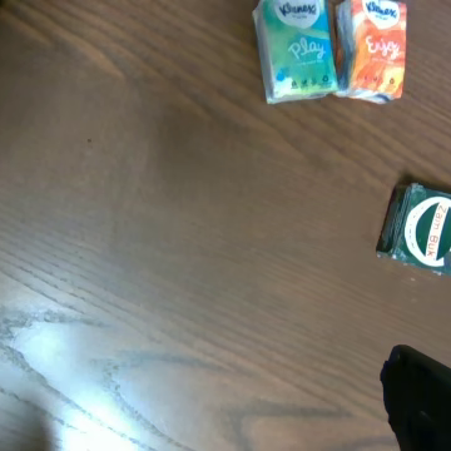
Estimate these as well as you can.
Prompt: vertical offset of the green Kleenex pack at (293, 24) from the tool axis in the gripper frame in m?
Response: up by 0.075m

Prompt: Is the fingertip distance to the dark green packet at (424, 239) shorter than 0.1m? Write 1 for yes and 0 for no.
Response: 0

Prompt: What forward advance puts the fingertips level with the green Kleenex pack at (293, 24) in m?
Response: 0.264m

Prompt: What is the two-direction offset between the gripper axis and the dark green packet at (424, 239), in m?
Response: right by 0.193m / down by 0.080m

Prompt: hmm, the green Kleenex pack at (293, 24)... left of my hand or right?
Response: right

